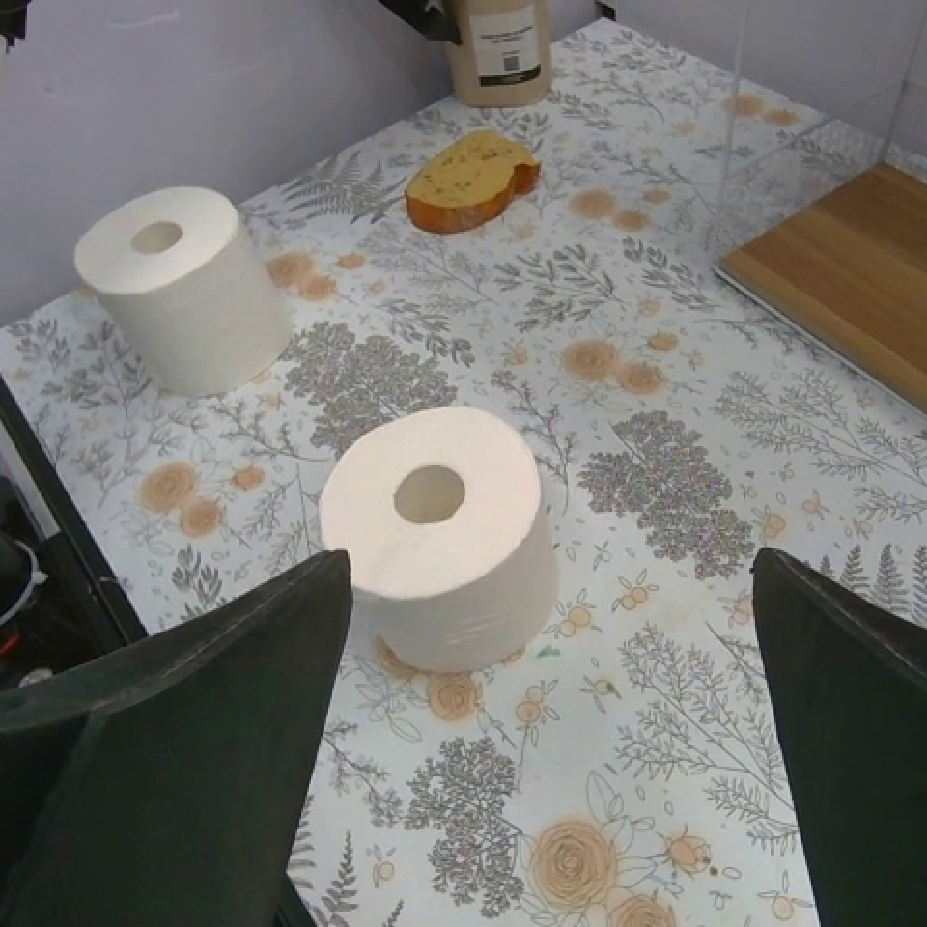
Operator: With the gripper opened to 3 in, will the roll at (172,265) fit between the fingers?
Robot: no
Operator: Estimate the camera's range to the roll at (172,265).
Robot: about 48.6 cm
